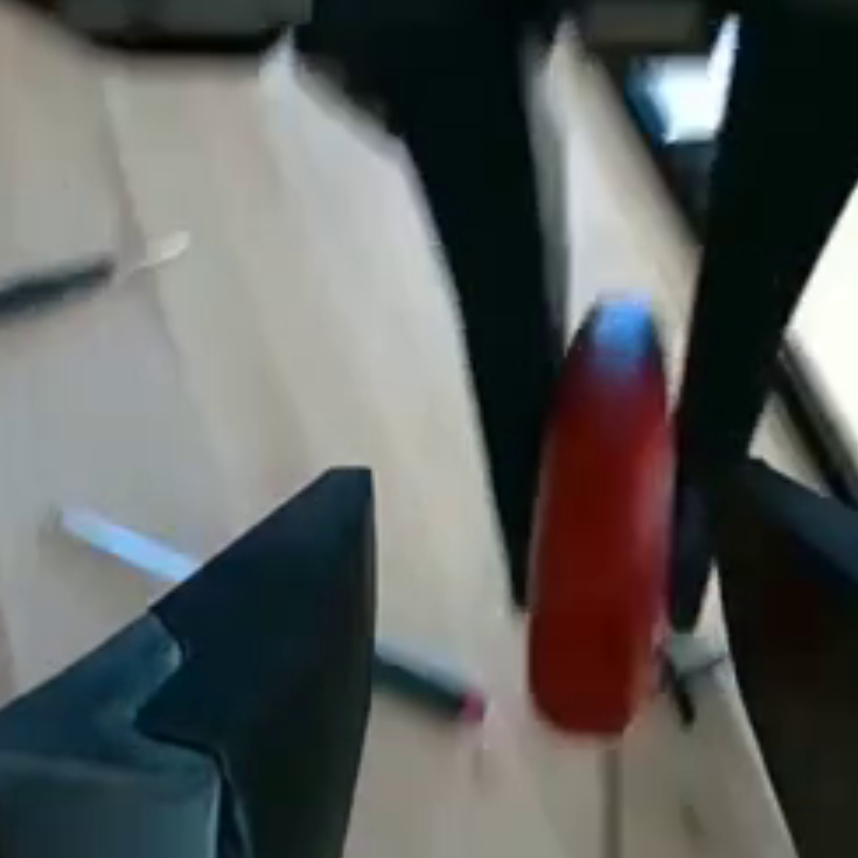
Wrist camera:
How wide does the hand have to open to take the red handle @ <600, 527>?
14 millimetres.
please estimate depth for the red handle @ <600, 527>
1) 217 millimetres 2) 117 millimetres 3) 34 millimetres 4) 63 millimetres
2)
